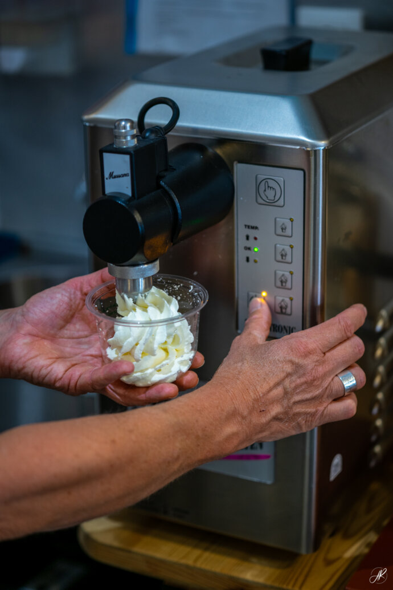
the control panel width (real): 6 cm.
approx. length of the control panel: 15 cm.
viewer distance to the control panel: 97 cm.
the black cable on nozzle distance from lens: 91 cm.
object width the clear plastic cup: 9 cm.
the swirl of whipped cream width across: 7 cm.
